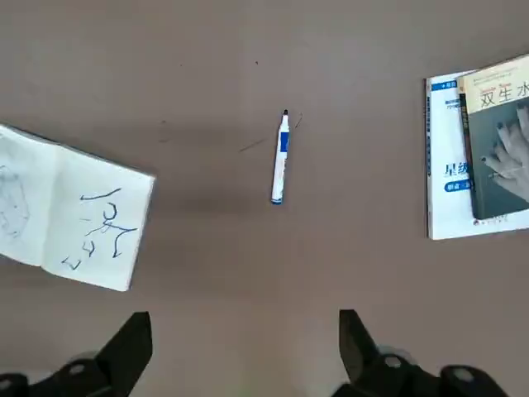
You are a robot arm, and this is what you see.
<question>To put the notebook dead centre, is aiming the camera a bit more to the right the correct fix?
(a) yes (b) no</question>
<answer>b</answer>
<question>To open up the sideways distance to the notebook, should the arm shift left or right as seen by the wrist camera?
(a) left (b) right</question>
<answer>b</answer>
